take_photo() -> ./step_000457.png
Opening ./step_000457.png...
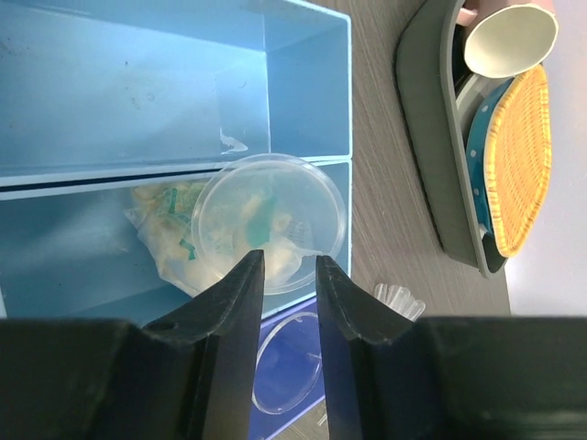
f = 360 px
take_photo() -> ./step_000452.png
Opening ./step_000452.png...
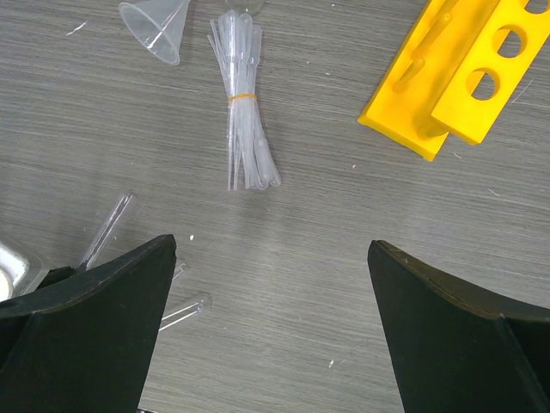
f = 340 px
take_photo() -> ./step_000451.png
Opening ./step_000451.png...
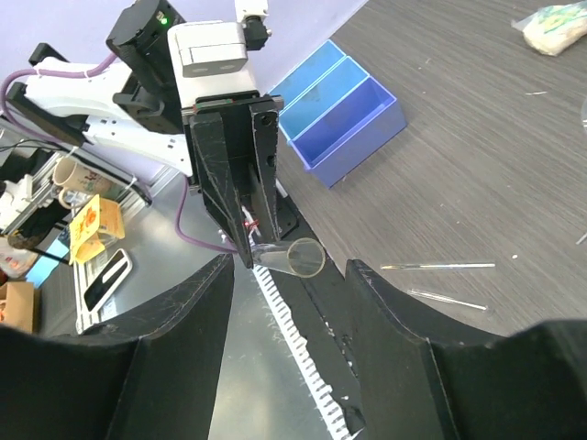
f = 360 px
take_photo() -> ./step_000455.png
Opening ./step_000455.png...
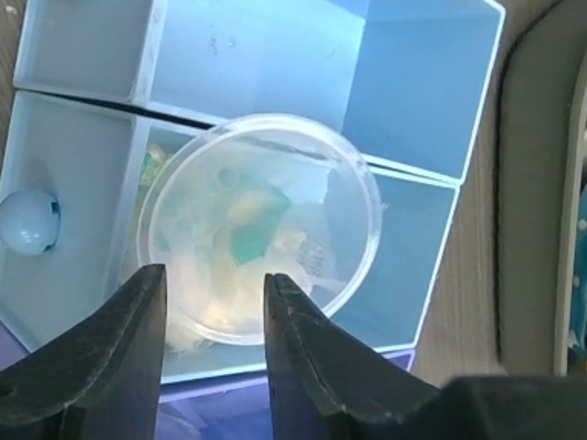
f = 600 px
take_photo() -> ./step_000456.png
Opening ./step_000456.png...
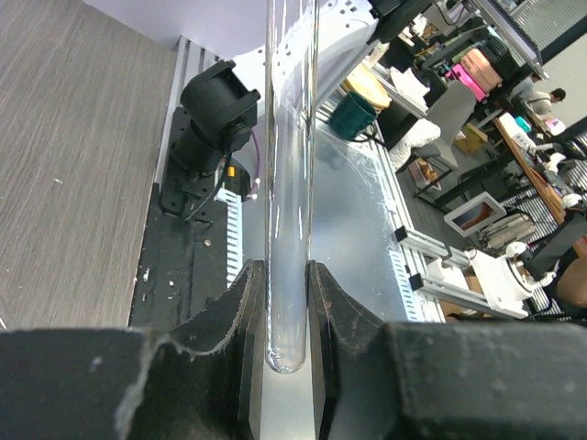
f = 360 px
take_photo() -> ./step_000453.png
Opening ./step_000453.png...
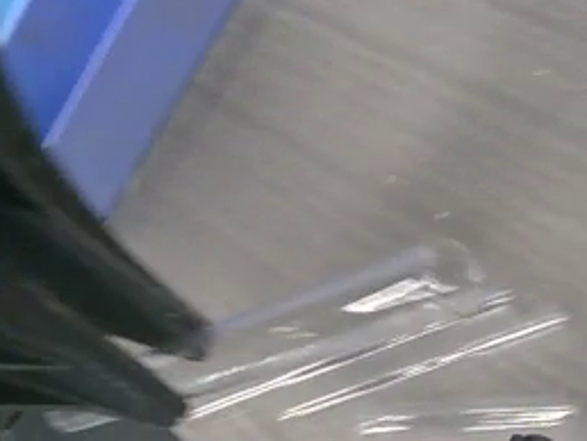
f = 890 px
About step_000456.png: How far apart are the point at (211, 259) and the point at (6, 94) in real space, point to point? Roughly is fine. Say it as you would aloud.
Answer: Twenty-nine centimetres.
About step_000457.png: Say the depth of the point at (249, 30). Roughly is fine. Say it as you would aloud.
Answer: Nineteen centimetres.
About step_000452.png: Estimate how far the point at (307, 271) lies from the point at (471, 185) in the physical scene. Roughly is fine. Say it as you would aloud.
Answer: Seventeen centimetres.
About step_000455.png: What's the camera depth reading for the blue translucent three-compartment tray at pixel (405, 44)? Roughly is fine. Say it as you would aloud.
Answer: Twenty-eight centimetres.
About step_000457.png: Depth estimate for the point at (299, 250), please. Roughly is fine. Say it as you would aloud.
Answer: Seventeen centimetres.
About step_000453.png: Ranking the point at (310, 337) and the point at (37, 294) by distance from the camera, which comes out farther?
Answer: The point at (310, 337).
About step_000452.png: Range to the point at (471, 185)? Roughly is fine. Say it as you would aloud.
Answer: Thirty-one centimetres.
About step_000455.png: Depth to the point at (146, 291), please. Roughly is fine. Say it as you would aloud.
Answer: Twelve centimetres.
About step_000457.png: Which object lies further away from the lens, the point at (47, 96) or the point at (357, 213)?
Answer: The point at (357, 213).
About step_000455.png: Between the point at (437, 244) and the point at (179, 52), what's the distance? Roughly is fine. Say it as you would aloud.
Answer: Thirteen centimetres.
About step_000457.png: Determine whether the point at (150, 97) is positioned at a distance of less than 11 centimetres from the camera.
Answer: No.
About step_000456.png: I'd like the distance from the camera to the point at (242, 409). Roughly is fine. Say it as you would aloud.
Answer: Seven centimetres.
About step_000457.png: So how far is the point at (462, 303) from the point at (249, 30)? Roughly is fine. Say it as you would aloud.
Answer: Fifty-three centimetres.
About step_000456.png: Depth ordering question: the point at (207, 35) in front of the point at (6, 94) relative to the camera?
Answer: No.
